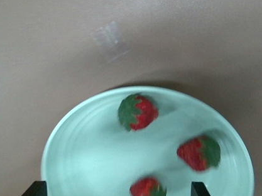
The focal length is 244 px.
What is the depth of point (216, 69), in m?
0.212
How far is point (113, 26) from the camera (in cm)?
21.0
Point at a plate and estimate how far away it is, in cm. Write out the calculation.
Location: (83, 149)
Edges: (41, 164), (251, 164)
Apparent size = 251 - 41 = 210 px
Physical size ≈ 19.0 cm
Distance from the camera = focal length × physical size / apparent size = 244 × 19.0 / 210 = 22.1 cm
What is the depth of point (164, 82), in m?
0.221
